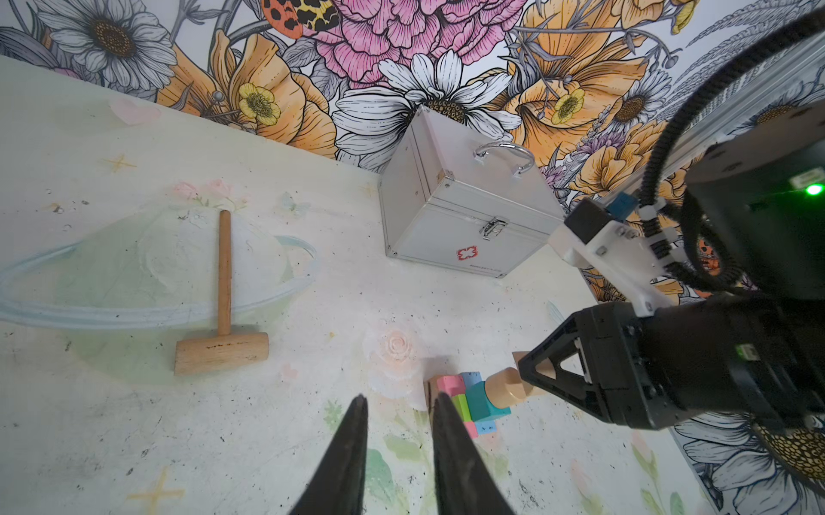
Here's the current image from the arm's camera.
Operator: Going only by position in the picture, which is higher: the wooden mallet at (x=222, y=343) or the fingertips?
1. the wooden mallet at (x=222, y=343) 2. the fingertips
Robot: 1
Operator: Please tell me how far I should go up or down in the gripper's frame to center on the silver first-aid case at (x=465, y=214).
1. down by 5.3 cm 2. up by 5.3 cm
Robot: 1
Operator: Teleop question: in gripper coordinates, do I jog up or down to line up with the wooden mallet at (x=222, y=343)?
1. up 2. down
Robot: 2
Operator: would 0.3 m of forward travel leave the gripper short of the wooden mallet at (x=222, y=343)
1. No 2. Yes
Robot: 1
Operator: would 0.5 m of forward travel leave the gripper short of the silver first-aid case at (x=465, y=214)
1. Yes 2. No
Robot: 2
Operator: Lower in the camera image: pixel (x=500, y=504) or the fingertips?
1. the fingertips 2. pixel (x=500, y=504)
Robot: 2
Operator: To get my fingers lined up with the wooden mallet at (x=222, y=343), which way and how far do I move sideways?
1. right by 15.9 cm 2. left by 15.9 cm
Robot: 2
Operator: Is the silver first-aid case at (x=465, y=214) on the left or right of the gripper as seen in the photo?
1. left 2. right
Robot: 2
